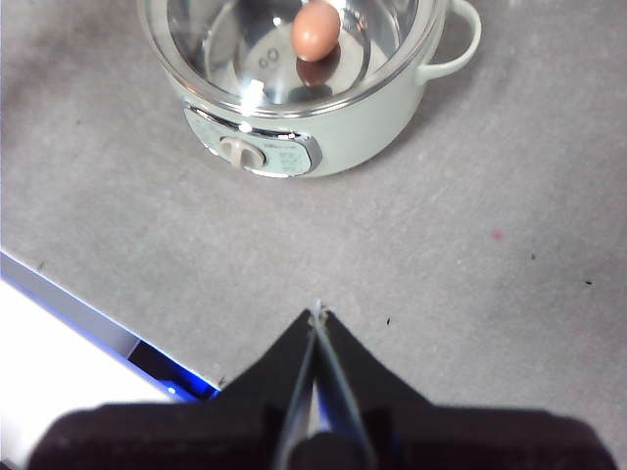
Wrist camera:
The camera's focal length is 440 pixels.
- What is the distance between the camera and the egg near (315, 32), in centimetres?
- ~39.7 cm
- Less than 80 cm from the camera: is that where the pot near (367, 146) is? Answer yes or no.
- yes
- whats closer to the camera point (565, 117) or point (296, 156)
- point (296, 156)
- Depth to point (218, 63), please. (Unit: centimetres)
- ~43.3 cm
